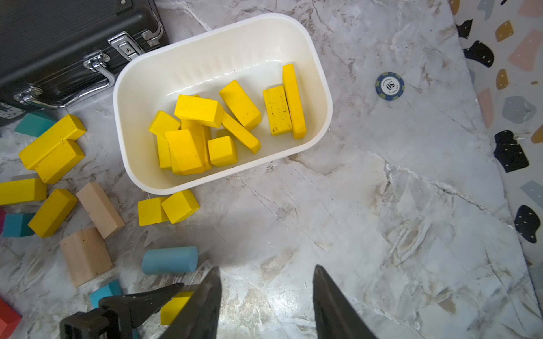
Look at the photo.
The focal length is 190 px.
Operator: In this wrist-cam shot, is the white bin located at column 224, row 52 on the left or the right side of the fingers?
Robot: left
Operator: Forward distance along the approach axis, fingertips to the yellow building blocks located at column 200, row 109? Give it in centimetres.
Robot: approximately 17 cm
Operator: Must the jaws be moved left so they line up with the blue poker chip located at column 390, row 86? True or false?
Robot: false
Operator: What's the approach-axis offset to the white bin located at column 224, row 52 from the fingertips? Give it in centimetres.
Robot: approximately 23 cm
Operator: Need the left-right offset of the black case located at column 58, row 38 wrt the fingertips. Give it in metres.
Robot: 0.27 m to the left
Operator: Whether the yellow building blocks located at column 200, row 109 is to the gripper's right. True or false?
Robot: false
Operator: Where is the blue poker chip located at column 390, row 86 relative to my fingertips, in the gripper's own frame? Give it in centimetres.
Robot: 18 cm to the right, then 6 cm up, then 24 cm forward
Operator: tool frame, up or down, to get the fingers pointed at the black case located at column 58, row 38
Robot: up
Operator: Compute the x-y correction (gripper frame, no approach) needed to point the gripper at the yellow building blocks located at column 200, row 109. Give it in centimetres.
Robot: 8 cm to the left, then 5 cm up
